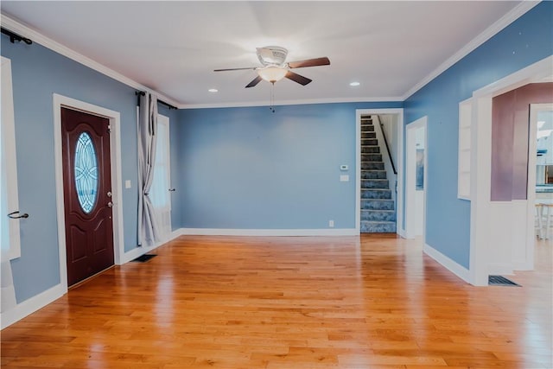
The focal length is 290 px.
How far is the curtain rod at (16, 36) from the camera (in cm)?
266.4
